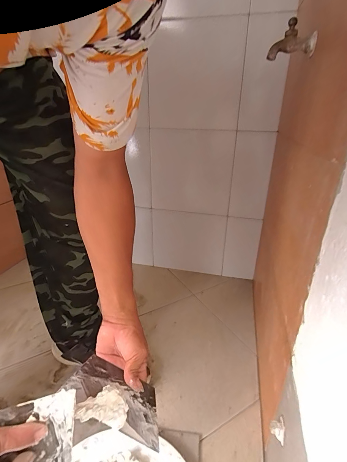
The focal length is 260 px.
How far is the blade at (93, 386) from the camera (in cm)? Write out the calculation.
Endpoints: (61, 387), (154, 387)
Actual size ≈ 13.4 cm
Size in the image = 154 − 61 = 93 px
Depth = focal length × actual size ÷ size in the image = 260 × 13.4 ÷ 93 = 37.5 cm
